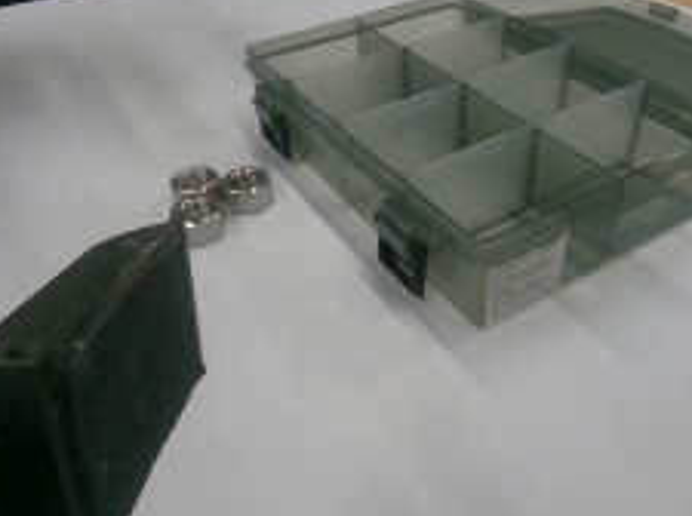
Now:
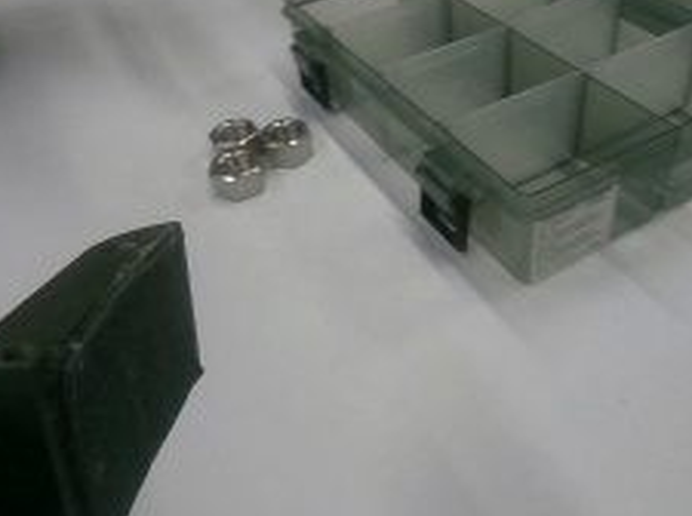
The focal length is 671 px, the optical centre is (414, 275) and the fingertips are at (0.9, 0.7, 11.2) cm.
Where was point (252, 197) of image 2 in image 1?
[212, 243]
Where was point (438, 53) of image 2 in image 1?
[396, 106]
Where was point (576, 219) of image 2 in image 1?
[528, 265]
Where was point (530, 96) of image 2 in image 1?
[484, 148]
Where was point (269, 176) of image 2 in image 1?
[229, 222]
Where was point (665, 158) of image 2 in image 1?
[612, 207]
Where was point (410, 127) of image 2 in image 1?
[369, 176]
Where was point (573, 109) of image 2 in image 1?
[525, 160]
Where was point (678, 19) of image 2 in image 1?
[621, 80]
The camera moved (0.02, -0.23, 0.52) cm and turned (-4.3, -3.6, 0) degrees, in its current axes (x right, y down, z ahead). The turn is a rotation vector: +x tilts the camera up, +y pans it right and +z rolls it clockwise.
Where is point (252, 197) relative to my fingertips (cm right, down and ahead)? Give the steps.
Same point in image 1: (212, 243)
Lens distortion: small
Corrected for the turn = (212, 243) rotated by (4.3, 3.6, 0) degrees = (256, 193)
Parallax in x = 256 - 252 = 4 px, too small to triangulate
Estimated depth ≈ 28.1 cm
Right of the camera = (x - centre x) × depth / focal length = (252 - 414) × 28.1 / 671 = -6.8 cm
Down from the camera = (y - centre y) × depth / focal length = (197 - 275) × 28.1 / 671 = -3.3 cm
From the fingertips = (right, down, depth) - fingertips = (-6.8, -3.3, 28.1) - (0.9, 0.7, 11.2) = (-7.7, -4.0, 16.9) cm
Between the fingers? no
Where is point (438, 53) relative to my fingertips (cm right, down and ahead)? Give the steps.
Same point in image 1: (396, 106)
Lens distortion: small
Corrected for the turn = (396, 106) rotated by (4.3, 3.6, 0) degrees = (438, 51)
Parallax in y = 51 - 53 = -2 px, too small to triangulate
Estimated depth ≈ 27.0 cm
Right of the camera = (x - centre x) × depth / focal length = (438 - 414) × 27.0 / 671 = 1.0 cm
Down from the camera = (y - centre y) × depth / focal length = (53 - 275) × 27.0 / 671 = -8.9 cm
From the fingertips = (right, down, depth) - fingertips = (1.0, -8.9, 27.0) - (0.9, 0.7, 11.2) = (0.1, -9.6, 15.8) cm
Between the fingers? no
